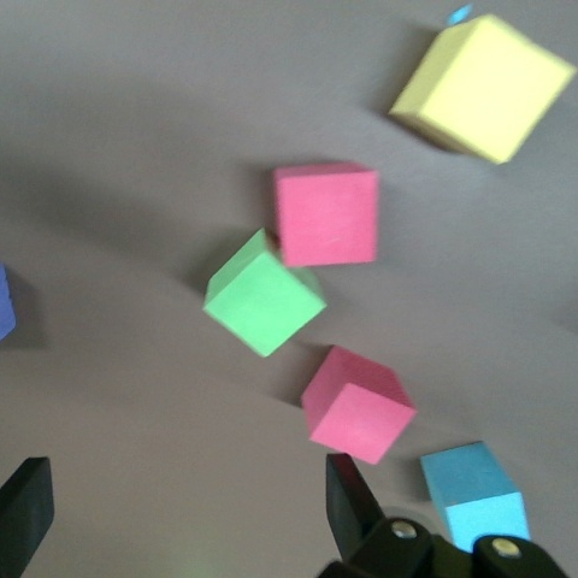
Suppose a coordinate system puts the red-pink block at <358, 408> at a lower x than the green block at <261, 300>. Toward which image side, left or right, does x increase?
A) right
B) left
B
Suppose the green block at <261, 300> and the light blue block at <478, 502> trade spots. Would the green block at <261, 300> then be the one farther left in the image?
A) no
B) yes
A
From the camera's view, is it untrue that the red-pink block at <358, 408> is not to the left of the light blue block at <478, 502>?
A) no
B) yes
B
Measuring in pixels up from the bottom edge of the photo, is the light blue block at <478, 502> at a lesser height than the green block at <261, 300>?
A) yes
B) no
A
